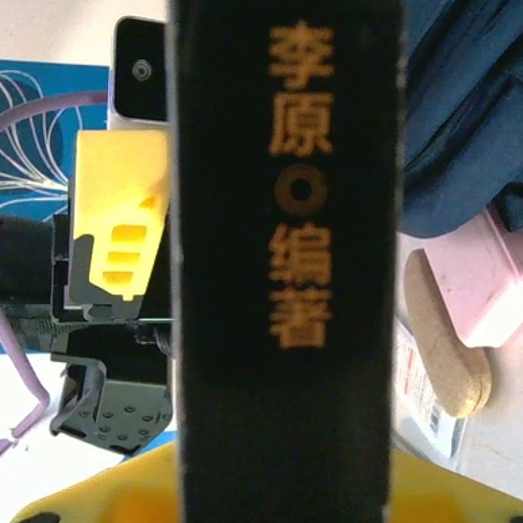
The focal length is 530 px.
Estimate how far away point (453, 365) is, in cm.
41.9
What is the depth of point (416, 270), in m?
0.480
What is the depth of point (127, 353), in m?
0.307
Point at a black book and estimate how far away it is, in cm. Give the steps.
Position in the image: (285, 27)
Edge pixels: (175, 262), (394, 267)
Apparent span = √((394 - 175)² + (267 - 262)²) = 219 px
True span ≈ 1.9 cm
Distance = focal length × true span / apparent span = 530 × 1.9 / 219 = 4.6 cm
